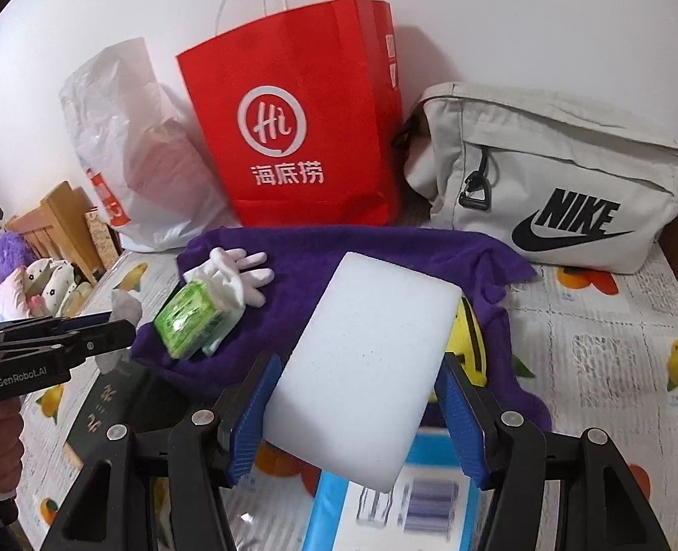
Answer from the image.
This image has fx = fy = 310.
In this image, the depth of the point at (352, 329) is roughly 4.2 inches.
Measured from the camera, the point at (325, 93) is 10.3 inches away.
The difference in camera distance, the point at (569, 422) minus the point at (379, 276), is 2.2 inches.
Measured in 3D, the distance from the point at (198, 183) to the point at (325, 93) is 9.2 inches.
